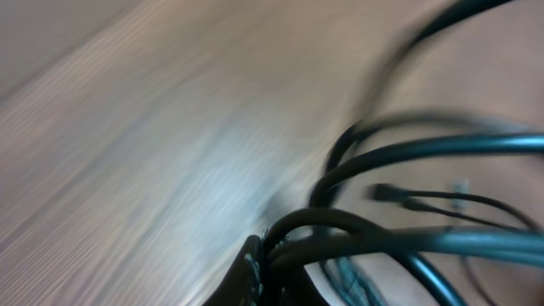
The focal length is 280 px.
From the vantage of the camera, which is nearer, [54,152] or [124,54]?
[54,152]

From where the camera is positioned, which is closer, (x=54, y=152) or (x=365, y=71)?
(x=54, y=152)

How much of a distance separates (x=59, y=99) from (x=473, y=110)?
63.2 cm

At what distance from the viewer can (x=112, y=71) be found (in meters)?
0.41

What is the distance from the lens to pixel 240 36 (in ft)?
1.48

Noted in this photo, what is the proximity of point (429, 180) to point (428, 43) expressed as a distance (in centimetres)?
24.9

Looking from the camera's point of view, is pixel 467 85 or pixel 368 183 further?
pixel 467 85

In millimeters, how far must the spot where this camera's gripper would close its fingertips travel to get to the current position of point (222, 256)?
274

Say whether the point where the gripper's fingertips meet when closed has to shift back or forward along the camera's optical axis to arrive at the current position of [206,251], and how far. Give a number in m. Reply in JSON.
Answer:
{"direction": "forward", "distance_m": 0.250}

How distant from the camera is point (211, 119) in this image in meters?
0.40

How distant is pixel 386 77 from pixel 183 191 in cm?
36.0

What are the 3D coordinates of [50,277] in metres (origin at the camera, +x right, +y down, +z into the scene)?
(-0.262, 0.146, 0.322)

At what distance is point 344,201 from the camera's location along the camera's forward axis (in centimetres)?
37.8

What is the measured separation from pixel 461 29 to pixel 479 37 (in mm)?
34

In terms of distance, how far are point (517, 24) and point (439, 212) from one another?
1.347ft

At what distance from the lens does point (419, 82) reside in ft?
1.48

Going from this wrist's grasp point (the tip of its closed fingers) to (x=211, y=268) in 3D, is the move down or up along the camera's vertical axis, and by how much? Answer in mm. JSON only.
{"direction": "down", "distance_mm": 107}

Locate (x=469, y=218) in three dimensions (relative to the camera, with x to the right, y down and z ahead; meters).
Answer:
(0.276, 0.092, 0.384)

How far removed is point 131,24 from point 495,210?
0.62m

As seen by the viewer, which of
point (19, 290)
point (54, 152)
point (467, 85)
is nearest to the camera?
point (19, 290)

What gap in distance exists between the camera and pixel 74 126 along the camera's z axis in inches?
15.09

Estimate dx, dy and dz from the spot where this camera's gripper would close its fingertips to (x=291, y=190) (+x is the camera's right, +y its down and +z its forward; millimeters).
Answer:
(27, 17, 282)

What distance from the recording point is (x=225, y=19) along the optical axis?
0.46 meters

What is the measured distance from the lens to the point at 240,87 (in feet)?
1.38

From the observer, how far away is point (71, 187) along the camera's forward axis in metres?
0.36

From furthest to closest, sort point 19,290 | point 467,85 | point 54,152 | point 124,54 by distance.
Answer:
point 467,85, point 124,54, point 54,152, point 19,290

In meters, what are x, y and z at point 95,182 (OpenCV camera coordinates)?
(-0.234, 0.038, 0.361)
